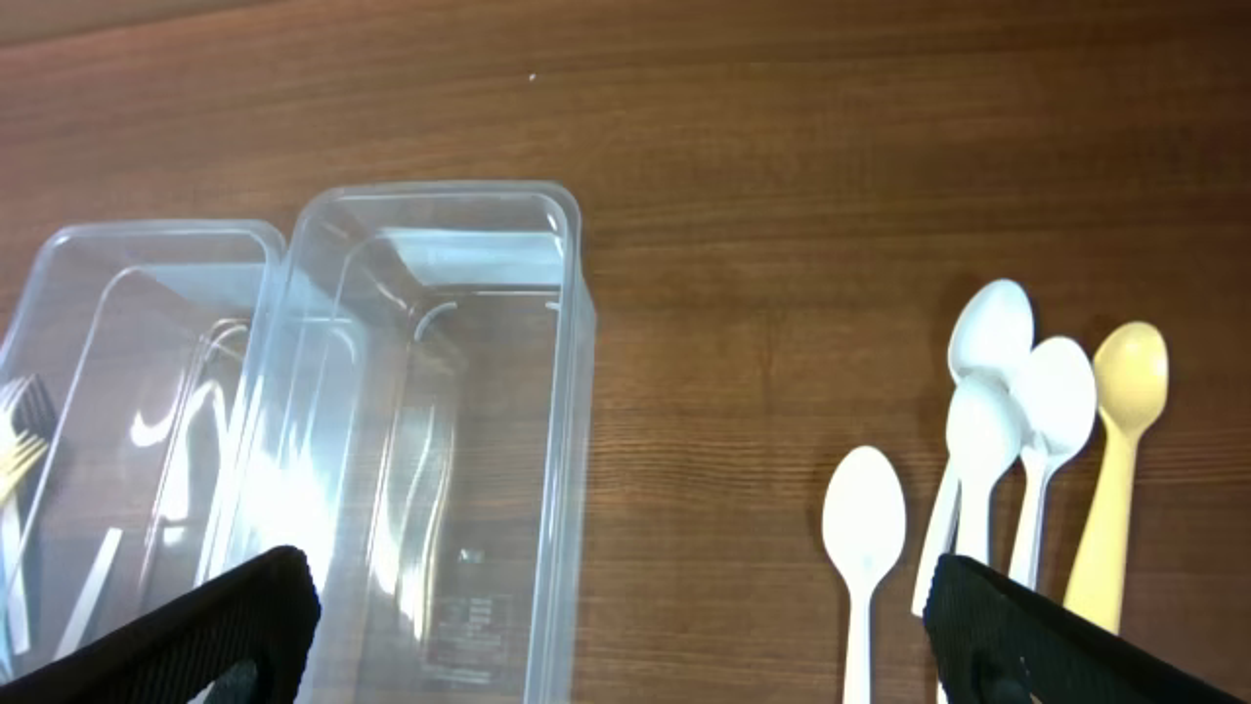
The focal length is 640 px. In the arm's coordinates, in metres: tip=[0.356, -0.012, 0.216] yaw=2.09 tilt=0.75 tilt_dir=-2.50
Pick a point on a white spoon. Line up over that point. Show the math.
White spoon: at (862, 517)
Going straight down, the gripper lands at: (673, 564)
Error right in the picture ~ 0.089 m
Error up in the picture ~ 0.022 m
Picture right, in the arm's axes = (cos(yaw), sin(yaw)) = (cos(2.09), sin(2.09)) = (-0.496, 0.868)
Picture up, in the arm's axes = (-sin(yaw), cos(yaw)) = (-0.868, -0.496)
Move = error right * picture right + error up * picture up = 0.089 * (-0.496, 0.868) + 0.022 * (-0.868, -0.496) = (-0.063, 0.066) m
Target = tip + move = (0.356, -0.012) + (-0.063, 0.066) = (0.293, 0.054) m
Distance to move = sqrt((-0.063)**2 + 0.066**2) = 0.091 m
Lined up before moving (within 0.02 m)? 0.091 >= 0.02, so no
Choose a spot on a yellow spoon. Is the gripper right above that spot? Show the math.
Yellow spoon: at (1130, 358)
Going straight down, the gripper lands at: (673, 564)
Error right in the picture ~ 0.220 m
Error up in the picture ~ 0.094 m
Picture right, in the arm's axes = (cos(yaw), sin(yaw)) = (cos(2.09), sin(2.09)) = (-0.496, 0.868)
Picture up, in the arm's axes = (-sin(yaw), cos(yaw)) = (-0.868, -0.496)
Move = error right * picture right + error up * picture up = 0.220 * (-0.496, 0.868) + 0.094 * (-0.868, -0.496) = (-0.191, 0.144) m
Target = tip + move = (0.356, -0.012) + (-0.191, 0.144) = (0.165, 0.132) m
Distance to move = sqrt((-0.191)**2 + 0.144**2) = 0.239 m
Lined up (within 0.02 m)? 0.239 >= 0.02, so no
